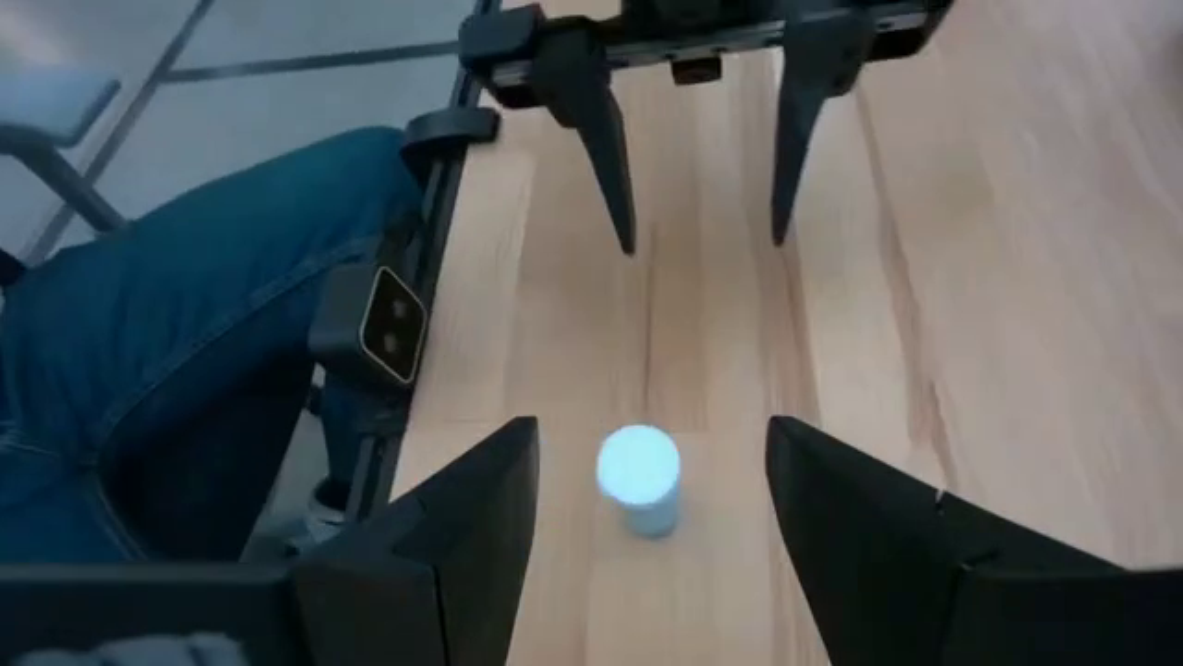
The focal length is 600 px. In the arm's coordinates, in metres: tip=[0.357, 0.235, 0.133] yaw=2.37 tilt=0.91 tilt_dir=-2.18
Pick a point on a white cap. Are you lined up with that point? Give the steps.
White cap: at (638, 465)
Where the gripper would land if lowered straight down: (696, 566)
Error right in the image ≈ -0.013 m
Error up in the image ≈ 0.021 m
Image right, in the arm's axes = (cos(yaw), sin(yaw)) = (cos(2.37), sin(2.37)) = (-0.717, 0.697)
Image up, in the arm's axes = (-sin(yaw), cos(yaw)) = (-0.697, -0.717)
Move = error right * image right + error up * image up = -0.013 * (-0.717, 0.697) + 0.021 * (-0.697, -0.717) = (-0.005, -0.024) m
New position = tip + move = (0.357, 0.235) + (-0.005, -0.024) = (0.352, 0.211) m
Length of the move = sqrt((-0.005)^2 + (-0.024)^2) = 0.025 m
Lined up (within 0.02 m)? 0.025 >= 0.02, so no
